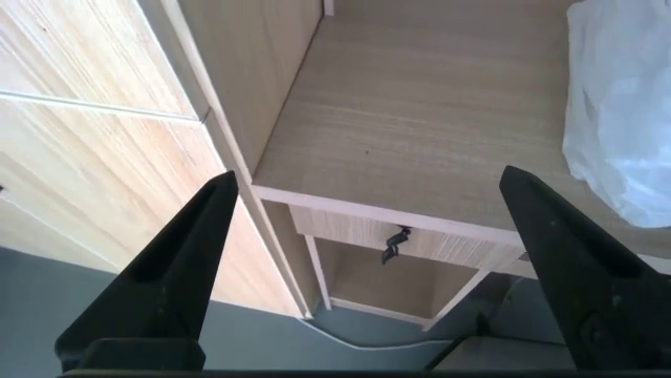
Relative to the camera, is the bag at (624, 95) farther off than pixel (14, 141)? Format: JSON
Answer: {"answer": false}
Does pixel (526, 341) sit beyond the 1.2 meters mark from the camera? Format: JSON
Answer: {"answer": false}
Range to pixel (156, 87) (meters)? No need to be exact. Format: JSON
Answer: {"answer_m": 0.26}
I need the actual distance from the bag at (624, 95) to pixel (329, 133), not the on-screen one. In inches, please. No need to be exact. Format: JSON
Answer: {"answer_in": 11}
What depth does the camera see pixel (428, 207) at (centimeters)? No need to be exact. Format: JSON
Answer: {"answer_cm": 36}
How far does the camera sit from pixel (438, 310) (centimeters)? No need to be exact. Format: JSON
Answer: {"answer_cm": 77}
